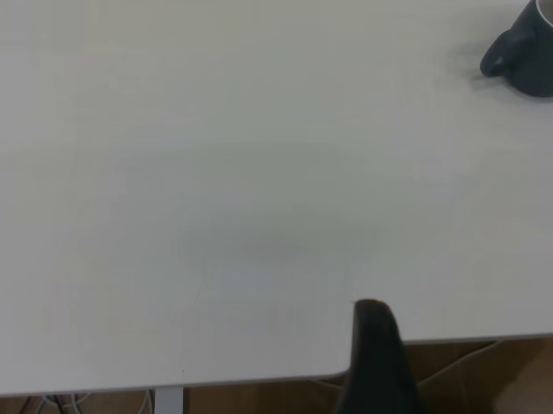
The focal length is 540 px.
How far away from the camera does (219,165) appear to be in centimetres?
53.5

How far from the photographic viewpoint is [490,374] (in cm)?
130.3

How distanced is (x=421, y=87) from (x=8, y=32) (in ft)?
1.504

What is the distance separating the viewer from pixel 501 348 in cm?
132.8

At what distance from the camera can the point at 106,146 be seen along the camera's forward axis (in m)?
0.547

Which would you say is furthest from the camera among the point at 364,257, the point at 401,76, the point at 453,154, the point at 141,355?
the point at 401,76

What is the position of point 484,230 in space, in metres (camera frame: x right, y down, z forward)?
(0.192, 0.022, 0.499)

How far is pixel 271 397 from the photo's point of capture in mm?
1296

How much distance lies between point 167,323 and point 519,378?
3.655 ft

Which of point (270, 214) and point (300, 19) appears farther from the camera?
point (300, 19)

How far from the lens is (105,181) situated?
1.736 feet

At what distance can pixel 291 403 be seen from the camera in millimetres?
1289

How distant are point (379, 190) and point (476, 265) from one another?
0.368 ft

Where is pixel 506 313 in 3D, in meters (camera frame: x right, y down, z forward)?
(0.198, 0.092, 0.465)

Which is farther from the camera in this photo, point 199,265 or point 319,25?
point 319,25

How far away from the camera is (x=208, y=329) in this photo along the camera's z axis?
46.5cm

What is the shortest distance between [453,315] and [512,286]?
6.1 centimetres

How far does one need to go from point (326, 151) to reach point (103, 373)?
0.288 metres

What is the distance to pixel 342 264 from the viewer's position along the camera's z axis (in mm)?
488

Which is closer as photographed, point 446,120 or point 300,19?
point 446,120

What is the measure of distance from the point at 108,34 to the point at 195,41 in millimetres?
98

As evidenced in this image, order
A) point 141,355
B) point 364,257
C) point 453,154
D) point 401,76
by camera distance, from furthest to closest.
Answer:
1. point 401,76
2. point 453,154
3. point 364,257
4. point 141,355

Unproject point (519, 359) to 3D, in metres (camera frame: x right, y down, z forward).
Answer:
(0.591, 0.374, 1.314)
